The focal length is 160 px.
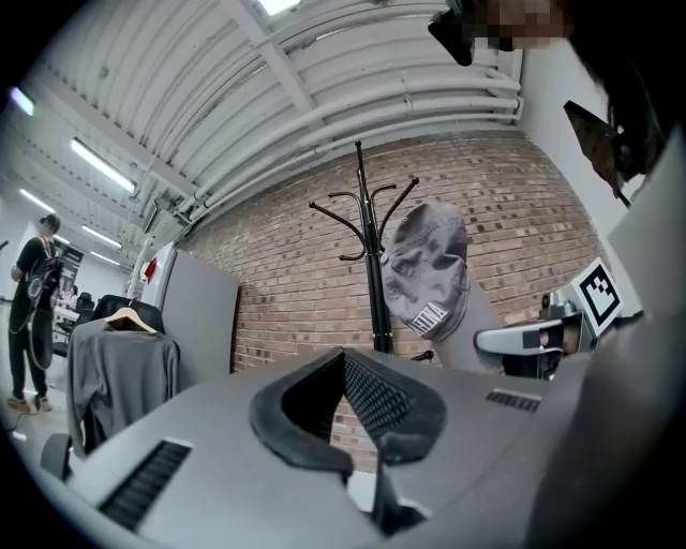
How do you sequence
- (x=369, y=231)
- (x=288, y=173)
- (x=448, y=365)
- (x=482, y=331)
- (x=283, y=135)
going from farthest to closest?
1. (x=288, y=173)
2. (x=283, y=135)
3. (x=369, y=231)
4. (x=448, y=365)
5. (x=482, y=331)

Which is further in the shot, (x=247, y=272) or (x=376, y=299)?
(x=247, y=272)

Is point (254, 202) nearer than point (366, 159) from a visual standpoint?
No

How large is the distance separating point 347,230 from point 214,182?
5.394ft

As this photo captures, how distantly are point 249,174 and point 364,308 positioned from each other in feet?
5.416

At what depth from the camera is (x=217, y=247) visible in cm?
155.0

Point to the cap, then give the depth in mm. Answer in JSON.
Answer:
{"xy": [430, 267], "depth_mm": 221}

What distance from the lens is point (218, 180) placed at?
4.429 ft

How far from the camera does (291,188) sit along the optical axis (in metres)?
1.385

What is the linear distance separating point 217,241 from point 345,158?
166.3 cm

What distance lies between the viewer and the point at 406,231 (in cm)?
24.9

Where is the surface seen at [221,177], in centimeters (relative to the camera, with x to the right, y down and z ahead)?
(-127.4, -101.3, 131.9)

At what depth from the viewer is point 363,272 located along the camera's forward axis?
854 millimetres

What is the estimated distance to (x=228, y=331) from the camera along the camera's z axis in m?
0.935

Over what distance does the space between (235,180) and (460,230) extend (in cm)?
197.6

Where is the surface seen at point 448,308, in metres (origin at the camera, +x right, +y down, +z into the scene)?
(0.139, 0.046, 0.188)

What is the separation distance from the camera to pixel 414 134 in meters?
1.118

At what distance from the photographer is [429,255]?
0.738 feet
